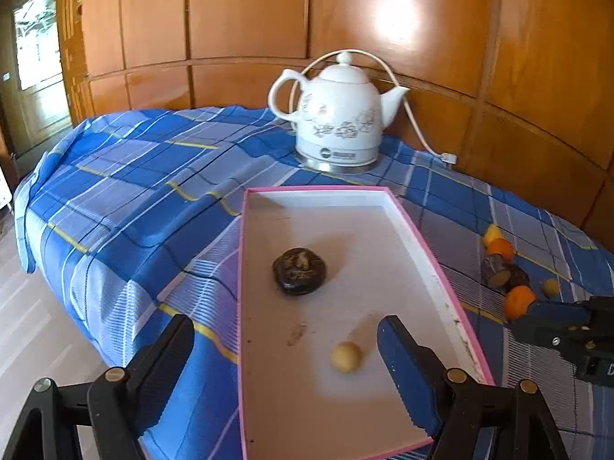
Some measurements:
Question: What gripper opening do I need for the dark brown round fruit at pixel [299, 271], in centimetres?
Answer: Approximately 4.7 centimetres.

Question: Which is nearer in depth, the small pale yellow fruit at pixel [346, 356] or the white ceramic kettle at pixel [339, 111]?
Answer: I'd say the small pale yellow fruit.

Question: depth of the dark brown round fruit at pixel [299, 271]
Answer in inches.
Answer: Around 9.5 inches.

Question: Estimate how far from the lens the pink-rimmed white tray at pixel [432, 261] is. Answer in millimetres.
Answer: Its depth is about 251 millimetres.

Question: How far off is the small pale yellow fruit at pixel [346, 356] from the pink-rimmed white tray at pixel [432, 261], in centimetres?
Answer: About 13.8 centimetres.

